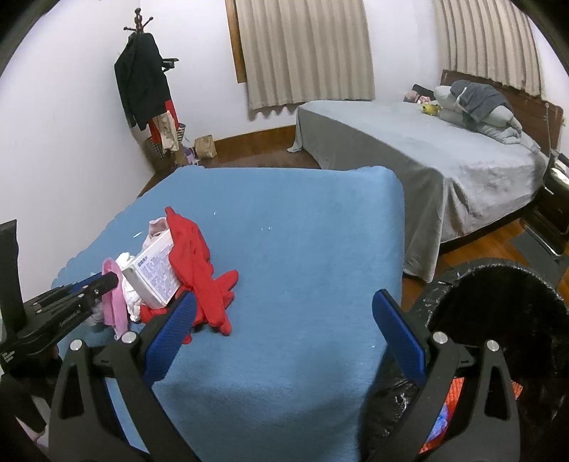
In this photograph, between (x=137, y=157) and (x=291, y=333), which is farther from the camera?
(x=137, y=157)

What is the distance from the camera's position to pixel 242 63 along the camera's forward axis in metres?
1.713

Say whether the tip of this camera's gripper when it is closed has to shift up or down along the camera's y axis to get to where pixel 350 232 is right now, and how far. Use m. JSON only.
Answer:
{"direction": "up", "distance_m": 0.038}

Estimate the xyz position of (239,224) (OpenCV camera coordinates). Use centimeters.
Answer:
(-6.9, -1.3, 32.1)

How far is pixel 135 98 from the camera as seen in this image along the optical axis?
104.5 centimetres

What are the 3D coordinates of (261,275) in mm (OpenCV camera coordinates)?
(-28, 47, 242)

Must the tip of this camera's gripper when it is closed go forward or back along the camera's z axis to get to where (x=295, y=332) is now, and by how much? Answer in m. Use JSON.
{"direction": "forward", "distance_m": 0.053}

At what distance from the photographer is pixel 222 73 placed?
5.752 feet

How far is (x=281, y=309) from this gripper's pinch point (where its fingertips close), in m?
0.084

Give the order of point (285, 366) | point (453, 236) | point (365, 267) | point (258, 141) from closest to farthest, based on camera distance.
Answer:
point (285, 366) → point (365, 267) → point (453, 236) → point (258, 141)

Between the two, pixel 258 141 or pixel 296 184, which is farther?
pixel 258 141

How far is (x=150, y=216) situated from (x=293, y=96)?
2.209 m

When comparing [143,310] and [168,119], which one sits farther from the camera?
[168,119]

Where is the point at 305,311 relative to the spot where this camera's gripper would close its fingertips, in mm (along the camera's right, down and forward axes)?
(17, 38, 70)

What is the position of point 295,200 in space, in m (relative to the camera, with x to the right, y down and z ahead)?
(0.016, -0.054, 0.354)

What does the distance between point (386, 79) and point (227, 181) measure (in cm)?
279.1

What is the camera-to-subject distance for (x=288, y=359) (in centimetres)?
16.3

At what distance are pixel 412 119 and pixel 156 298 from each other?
1.541 meters

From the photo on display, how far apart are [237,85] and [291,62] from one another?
2.050 ft

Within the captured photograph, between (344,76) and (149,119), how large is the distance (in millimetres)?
2043

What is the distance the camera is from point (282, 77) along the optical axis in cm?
186.4

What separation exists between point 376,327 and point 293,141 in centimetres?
231.7

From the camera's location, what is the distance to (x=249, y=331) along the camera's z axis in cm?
18.8

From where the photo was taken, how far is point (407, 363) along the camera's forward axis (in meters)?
0.064

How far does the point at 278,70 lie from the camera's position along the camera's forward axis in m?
1.804

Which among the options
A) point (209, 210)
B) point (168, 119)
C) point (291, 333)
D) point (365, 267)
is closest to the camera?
point (291, 333)

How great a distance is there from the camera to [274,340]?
0.585 feet
